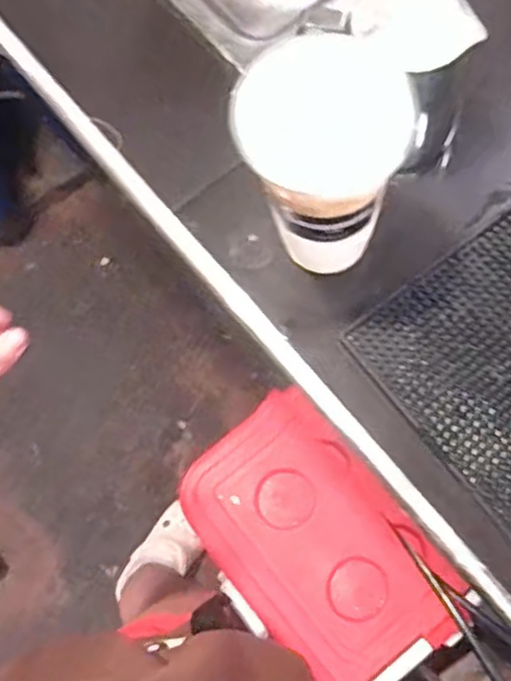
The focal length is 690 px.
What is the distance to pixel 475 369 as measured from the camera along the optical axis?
425 mm

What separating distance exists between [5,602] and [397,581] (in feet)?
2.559

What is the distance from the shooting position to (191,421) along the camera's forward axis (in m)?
1.362

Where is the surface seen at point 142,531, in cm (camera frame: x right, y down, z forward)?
(-20.7, 35.9, 127.9)

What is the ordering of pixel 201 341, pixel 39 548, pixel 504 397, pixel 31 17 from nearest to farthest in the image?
pixel 504 397 < pixel 39 548 < pixel 201 341 < pixel 31 17

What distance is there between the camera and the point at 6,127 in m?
1.360

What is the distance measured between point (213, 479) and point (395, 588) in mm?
261

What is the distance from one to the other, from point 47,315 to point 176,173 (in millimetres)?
1011

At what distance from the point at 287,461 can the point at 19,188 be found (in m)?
0.904

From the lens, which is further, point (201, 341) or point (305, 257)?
point (201, 341)

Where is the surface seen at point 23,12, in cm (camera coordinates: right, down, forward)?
(-55.7, -79.4, 185.3)

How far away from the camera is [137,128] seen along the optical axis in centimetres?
51.4

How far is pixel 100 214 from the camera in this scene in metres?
1.531

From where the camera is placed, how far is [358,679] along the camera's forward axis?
0.767 metres

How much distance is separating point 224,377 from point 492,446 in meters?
0.997

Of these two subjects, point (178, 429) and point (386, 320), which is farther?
point (178, 429)

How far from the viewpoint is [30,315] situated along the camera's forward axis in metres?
1.451

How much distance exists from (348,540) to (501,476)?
452 millimetres

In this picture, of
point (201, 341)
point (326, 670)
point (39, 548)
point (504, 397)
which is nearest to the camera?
point (504, 397)

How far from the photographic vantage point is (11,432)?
134.9cm

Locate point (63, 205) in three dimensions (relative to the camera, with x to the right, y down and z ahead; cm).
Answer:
(-40.0, -27.9, 155.2)

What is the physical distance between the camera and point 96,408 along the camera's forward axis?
1.393 metres

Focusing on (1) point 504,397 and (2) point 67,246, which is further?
(2) point 67,246
